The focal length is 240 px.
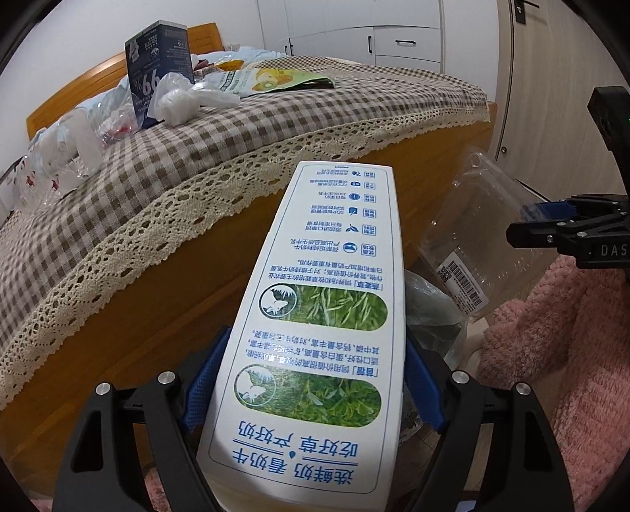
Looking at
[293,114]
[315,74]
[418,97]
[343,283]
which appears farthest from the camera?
[418,97]

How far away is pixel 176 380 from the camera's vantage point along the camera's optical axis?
0.209ft

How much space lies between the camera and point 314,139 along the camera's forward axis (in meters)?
0.184

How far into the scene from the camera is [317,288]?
0.100 metres

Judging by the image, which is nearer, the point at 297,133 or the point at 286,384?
the point at 286,384

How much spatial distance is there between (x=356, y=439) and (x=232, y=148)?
0.173m

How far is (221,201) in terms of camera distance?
0.497 feet

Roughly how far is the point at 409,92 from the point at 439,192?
225mm

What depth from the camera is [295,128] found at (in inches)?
6.80

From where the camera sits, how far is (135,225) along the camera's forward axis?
0.407ft

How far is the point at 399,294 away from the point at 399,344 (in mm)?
21

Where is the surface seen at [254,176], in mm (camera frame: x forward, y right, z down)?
(163, -42, -56)

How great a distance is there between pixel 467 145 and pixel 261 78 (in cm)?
42.2

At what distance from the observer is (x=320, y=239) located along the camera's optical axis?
0.118 metres

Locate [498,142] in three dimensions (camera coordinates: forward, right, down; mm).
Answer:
(846, 893, -563)

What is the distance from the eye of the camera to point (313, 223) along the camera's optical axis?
125 mm

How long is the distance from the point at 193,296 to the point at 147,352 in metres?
0.073

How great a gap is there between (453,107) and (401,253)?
14.06 inches

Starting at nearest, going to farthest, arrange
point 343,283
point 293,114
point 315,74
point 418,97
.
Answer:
1. point 343,283
2. point 293,114
3. point 315,74
4. point 418,97

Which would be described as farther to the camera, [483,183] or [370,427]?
[483,183]

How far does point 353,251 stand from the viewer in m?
0.112

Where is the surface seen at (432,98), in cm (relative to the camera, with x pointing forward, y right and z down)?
(26.7, 16.7, -22.7)

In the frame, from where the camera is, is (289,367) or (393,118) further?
(393,118)
